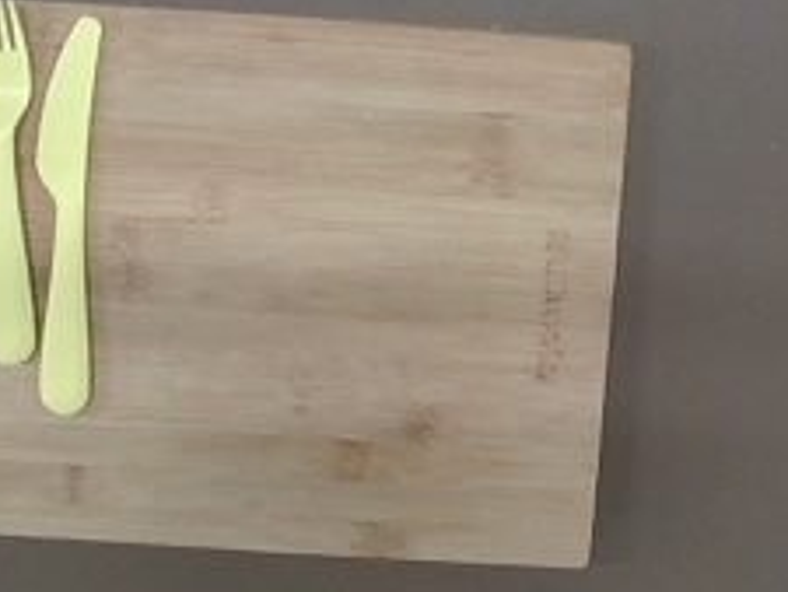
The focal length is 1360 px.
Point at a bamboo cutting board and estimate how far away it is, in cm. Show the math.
Pixel: (358, 310)
Endpoints: (221, 547), (258, 15)
Apparent size = sqrt((258 - 221)^2 + (547 - 15)^2) = 533 px
True size: about 23.5 cm
Depth = focal length * true size / apparent size = 1360 * 23.5 / 533 = 60.0 cm
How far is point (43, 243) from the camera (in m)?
0.583
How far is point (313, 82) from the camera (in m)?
0.584
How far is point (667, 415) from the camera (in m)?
0.614
